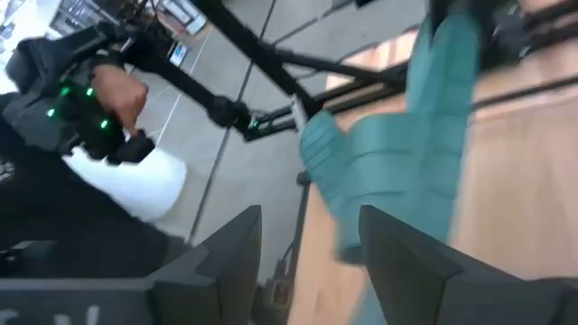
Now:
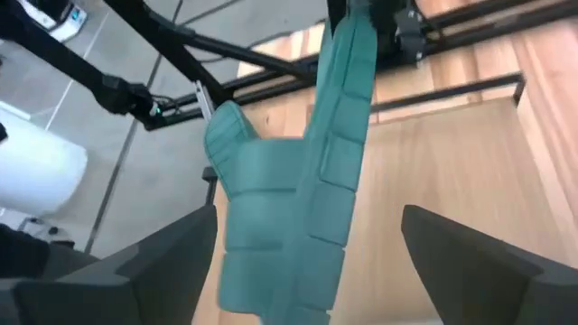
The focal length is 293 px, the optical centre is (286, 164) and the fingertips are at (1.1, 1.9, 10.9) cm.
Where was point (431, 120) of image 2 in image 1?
[542, 113]
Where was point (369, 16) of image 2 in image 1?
[471, 14]
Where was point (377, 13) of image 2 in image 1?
[477, 12]
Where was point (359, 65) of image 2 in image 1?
[461, 59]
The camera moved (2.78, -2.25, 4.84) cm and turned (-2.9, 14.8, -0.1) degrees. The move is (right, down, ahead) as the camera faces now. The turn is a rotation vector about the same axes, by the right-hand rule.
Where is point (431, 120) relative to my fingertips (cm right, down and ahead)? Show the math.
Same point in image 1: (542, 113)
Lens distortion: small
Corrected for the turn = (542, 113) rotated by (2.9, -14.8, 0.1) degrees = (433, 107)
Shift in y = 107 - 120 = -13 px
Pixels from centre = 107 - 164 = -57 px
Depth = (focal length * move down - pixels from centre * move ahead) / shift = (293 * (-2.25) - (-57) * 4.84) / (-13) = (-659.25 - (-275.88)) / (-13) = -383.37 / (-13) = 29.5 cm
Right of the camera = (x - centre x) * depth / focal length = (431 - 286) * 29.5 / 293 = 14.6 cm
Down from the camera = (y - centre y) * depth / focal length = (120 - 164) * 29.5 / 293 = -4.4 cm
From the fingertips = (right, down, depth) - fingertips = (14.6, -4.4, 29.5) - (1.1, 1.9, 10.9) = (13.5, -6.3, 18.6) cm
If I closed now, would that point be between the fingertips? no
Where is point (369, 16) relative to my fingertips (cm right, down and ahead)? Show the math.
Same point in image 1: (471, 14)
Lens distortion: small, but the shift is too small to rely on once the turn is undone
Estimated depth: about 16.7 cm
Right of the camera = (x - centre x) * depth / focal length = (369 - 286) * 16.7 / 293 = 4.7 cm
Down from the camera = (y - centre y) * depth / focal length = (16 - 164) * 16.7 / 293 = -8.4 cm
From the fingertips = (right, down, depth) - fingertips = (4.7, -8.4, 16.7) - (1.1, 1.9, 10.9) = (3.6, -10.3, 5.8) cm
If I closed now, would that point be between the fingertips? no
